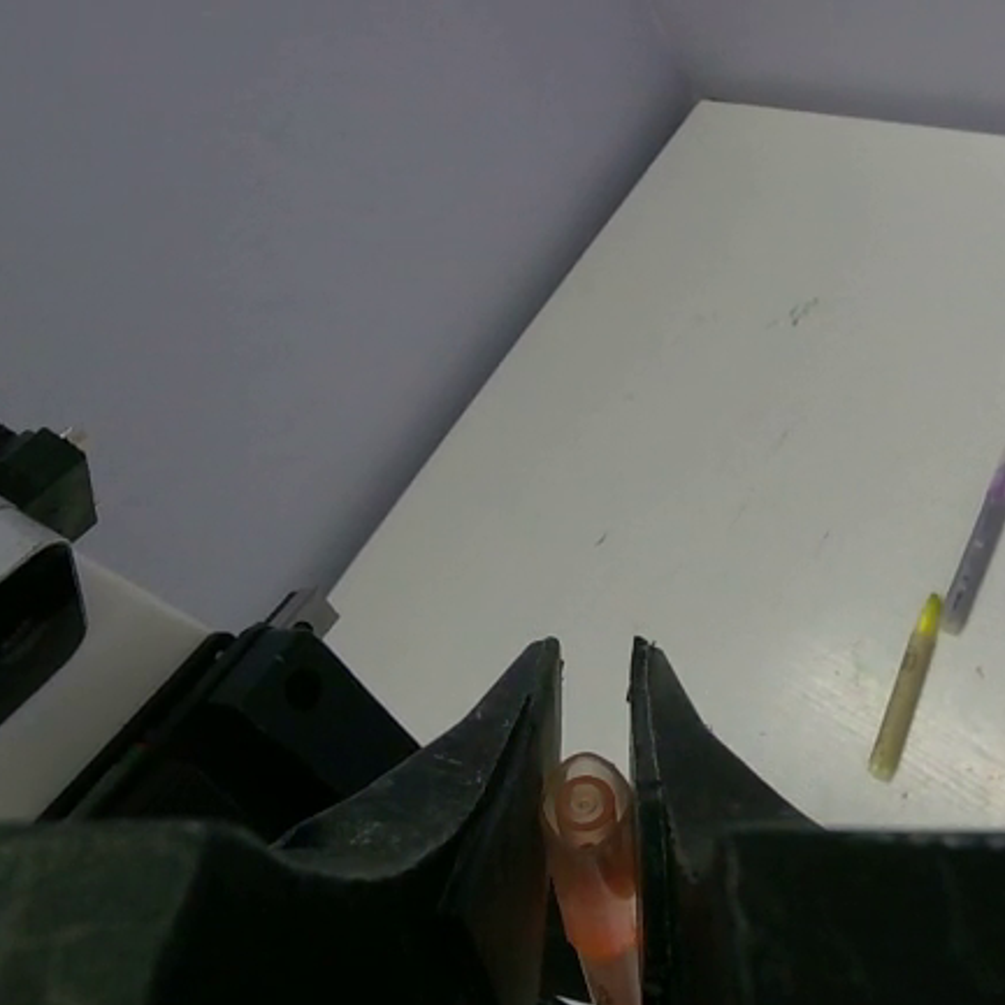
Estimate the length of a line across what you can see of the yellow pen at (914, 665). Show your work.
Physical size ≈ 10.4 cm
Edge pixels: (878, 778), (937, 597)
Apparent size = sqrt((937 - 878)^2 + (778 - 597)^2) = 190 px
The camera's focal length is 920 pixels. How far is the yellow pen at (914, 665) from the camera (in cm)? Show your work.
Depth = focal length * physical size / apparent size = 920 * 10.4 / 190 = 50.4 cm
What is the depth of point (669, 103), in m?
0.84
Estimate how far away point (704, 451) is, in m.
0.64
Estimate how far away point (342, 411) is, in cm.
75.2
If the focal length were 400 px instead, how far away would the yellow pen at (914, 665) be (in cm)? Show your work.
Depth = focal length * physical size / apparent size = 400 * 10.4 / 190 = 21.9 cm
